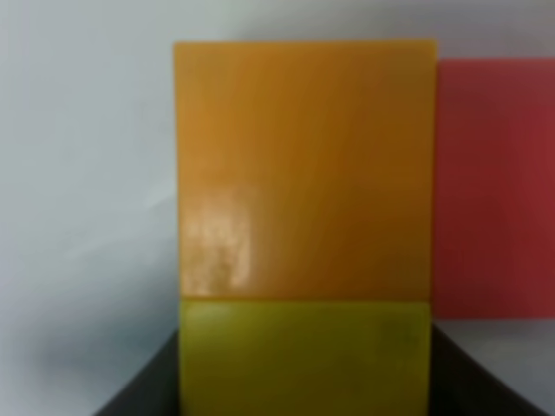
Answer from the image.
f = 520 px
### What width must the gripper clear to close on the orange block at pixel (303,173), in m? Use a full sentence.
The real width of the orange block at pixel (303,173) is roughly 0.045 m.

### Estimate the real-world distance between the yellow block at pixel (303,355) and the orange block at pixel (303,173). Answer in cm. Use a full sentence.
A straight line from the yellow block at pixel (303,355) to the orange block at pixel (303,173) would be 3.4 cm long.

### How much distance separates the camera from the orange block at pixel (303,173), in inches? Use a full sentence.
From the lens, the orange block at pixel (303,173) is about 3.7 in away.

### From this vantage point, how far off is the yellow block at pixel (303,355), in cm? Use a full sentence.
The yellow block at pixel (303,355) appears at a camera distance of 9.7 cm.

